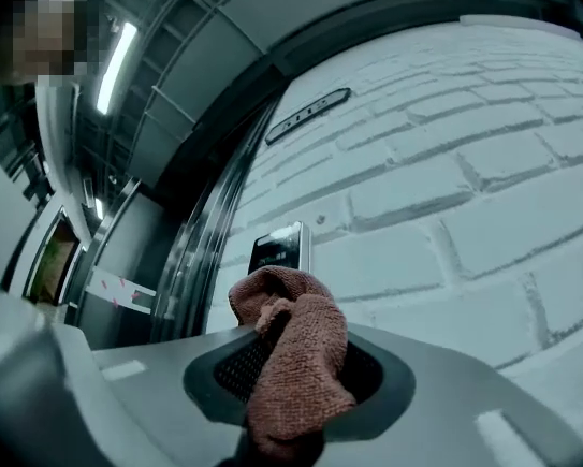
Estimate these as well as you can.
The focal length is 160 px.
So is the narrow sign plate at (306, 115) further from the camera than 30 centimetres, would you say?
Yes.

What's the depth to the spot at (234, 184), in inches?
Approximately 14.6 inches.

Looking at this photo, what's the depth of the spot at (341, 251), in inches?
Approximately 5.6 inches.

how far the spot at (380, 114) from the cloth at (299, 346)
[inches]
Approximately 12.5 inches.

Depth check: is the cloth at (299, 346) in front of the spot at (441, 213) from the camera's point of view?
Yes.

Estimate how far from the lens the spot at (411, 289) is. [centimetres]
Approximately 9.2 centimetres.

